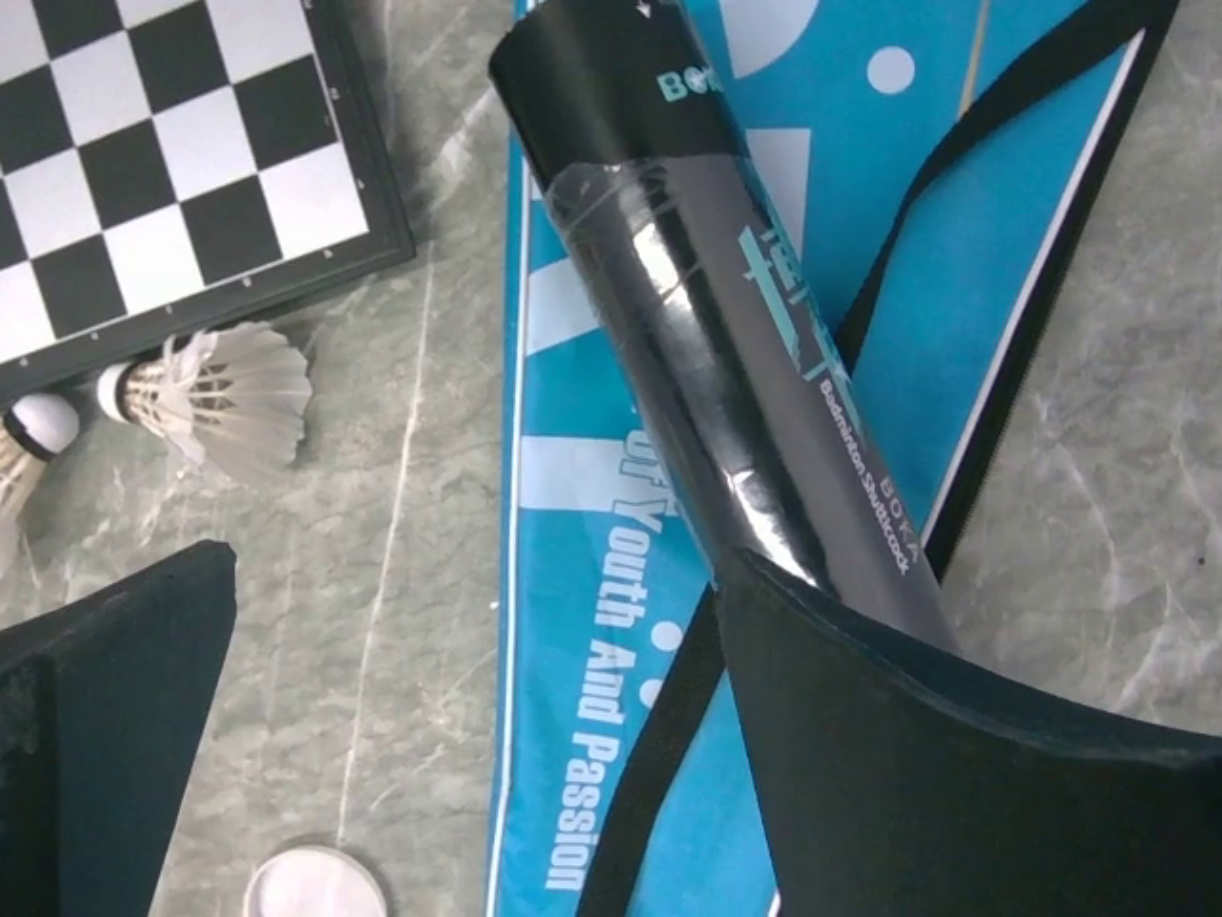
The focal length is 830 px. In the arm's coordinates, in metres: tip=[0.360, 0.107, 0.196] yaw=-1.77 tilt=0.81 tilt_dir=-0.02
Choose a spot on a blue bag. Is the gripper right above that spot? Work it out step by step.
Blue bag: at (575, 554)
Going straight down, the gripper lands at: (573, 470)
Gap right in the picture ≈ 0.001 m
Gap up in the picture ≈ -0.032 m
Picture right, in the arm's axes = (cos(yaw), sin(yaw)) = (cos(-1.77), sin(-1.77)) = (-0.198, -0.980)
Picture up, in the arm's axes = (-sin(yaw), cos(yaw)) = (0.980, -0.198)
Move = gap right * picture right + gap up * picture up = 0.001 * (-0.198, -0.980) + (-0.032) * (0.980, -0.198) = (-0.032, 0.005) m
Target = tip + move = (0.360, 0.107) + (-0.032, 0.005) = (0.328, 0.112) m
Distance to move = sqrt((-0.032)^2 + 0.005^2) = 0.032 m
Lined up (within 0.02 m)? 0.032 >= 0.02, so no
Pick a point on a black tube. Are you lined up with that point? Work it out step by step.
Black tube: at (718, 383)
Going straight down, the gripper lands at: (573, 470)
Gap right in the picture ≈ 0.050 m
Gap up in the picture ≈ 0.034 m
Picture right, in the arm's axes = (cos(yaw), sin(yaw)) = (cos(-1.77), sin(-1.77)) = (-0.198, -0.980)
Picture up, in the arm's axes = (-sin(yaw), cos(yaw)) = (0.980, -0.198)
Move = gap right * picture right + gap up * picture up = 0.050 * (-0.198, -0.980) + 0.034 * (0.980, -0.198) = (0.023, -0.056) m
Target = tip + move = (0.360, 0.107) + (0.023, -0.056) = (0.383, 0.051) m
Distance to move = sqrt(0.023^2 + (-0.056)^2) = 0.061 m
Lined up (within 0.02 m)? 0.061 >= 0.02, so no
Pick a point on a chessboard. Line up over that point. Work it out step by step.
Chessboard: at (42, 213)
Going straight down, the gripper lands at: (573, 470)
Gap right in the picture ≈ -0.218 m
Gap up in the picture ≈ 0.104 m
Picture right, in the arm's axes = (cos(yaw), sin(yaw)) = (cos(-1.77), sin(-1.77)) = (-0.198, -0.980)
Picture up, in the arm's axes = (-sin(yaw), cos(yaw)) = (0.980, -0.198)
Move = gap right * picture right + gap up * picture up = -0.218 * (-0.198, -0.980) + 0.104 * (0.980, -0.198) = (0.145, 0.193) m
Target = tip + move = (0.360, 0.107) + (0.145, 0.193) = (0.505, 0.300) m
Distance to move = sqrt(0.145^2 + 0.193^2) = 0.241 m
Lined up before moving (within 0.02 m)? 0.241 >= 0.02, so no
